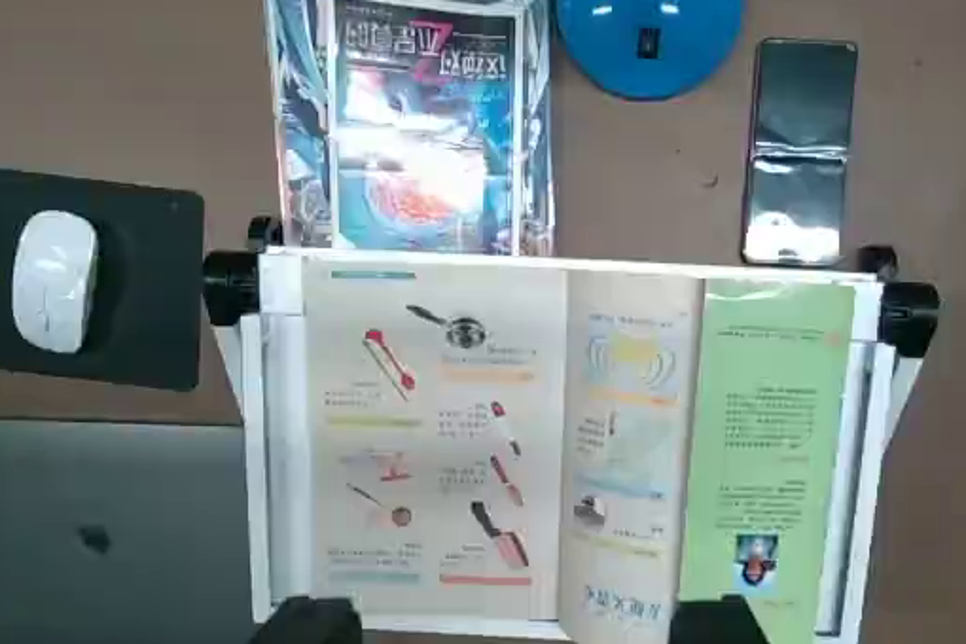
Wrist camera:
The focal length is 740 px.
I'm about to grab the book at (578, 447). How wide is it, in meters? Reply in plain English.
The estimated width of the book at (578, 447) is 0.327 m.
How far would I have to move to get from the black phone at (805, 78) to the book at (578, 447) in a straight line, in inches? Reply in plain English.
Between the black phone at (805, 78) and the book at (578, 447), the distance is 13.1 in.
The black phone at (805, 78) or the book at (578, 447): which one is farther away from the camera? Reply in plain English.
Of the black phone at (805, 78) and the book at (578, 447), the one sitting further away is the black phone.
